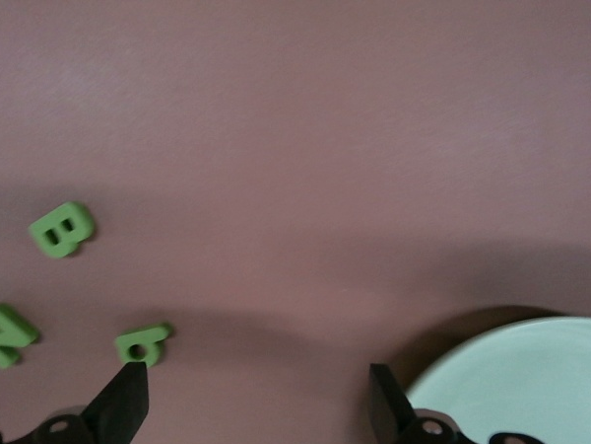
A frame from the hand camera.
Reading the camera's view from left to right, is the gripper reached after the green letter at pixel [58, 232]? yes
Dragging the green plate at pixel [522, 377] to the left in the image: away from the centre or toward the centre? toward the centre
Without any mirroring error, which side of the gripper does the green letter show up on in the camera image, left or right? left
